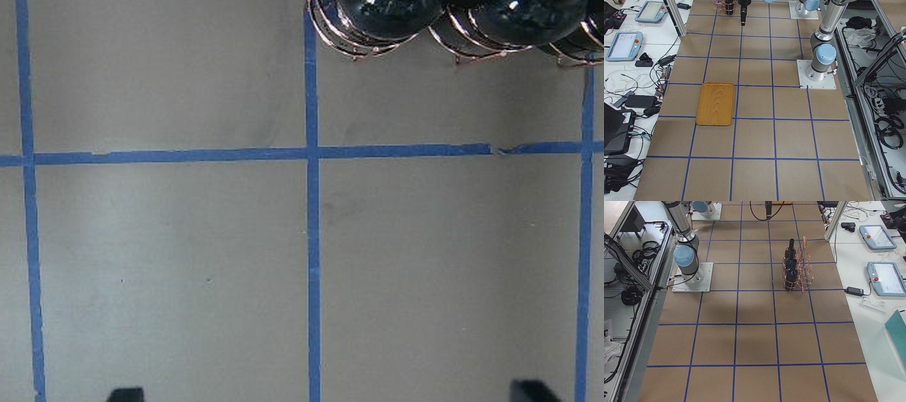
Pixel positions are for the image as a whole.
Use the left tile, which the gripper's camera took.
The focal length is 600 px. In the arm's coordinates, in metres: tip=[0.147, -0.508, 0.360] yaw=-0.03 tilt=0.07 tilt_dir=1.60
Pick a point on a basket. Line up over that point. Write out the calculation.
Basket: pixel (335, 10)
Where the gripper would land: (296, 232)
Error right in the image ~ 0.026 m
Error up in the image ~ 0.160 m
Image right, in the arm's axes = (cos(yaw), sin(yaw)) = (cos(-0.03), sin(-0.03)) = (1.000, -0.030)
Image up, in the arm's axes = (-sin(yaw), cos(yaw)) = (0.030, 1.000)
Move = error right * image right + error up * image up = 0.026 * (1.000, -0.030) + 0.160 * (0.030, 1.000) = (0.031, 0.159) m
Target = tip + move = (0.147, -0.508) + (0.031, 0.159) = (0.178, -0.349) m
Length of the move = sqrt(0.031**2 + 0.159**2) = 0.162 m
Lined up before moving (within 0.02 m)? 0.162 >= 0.02, so no
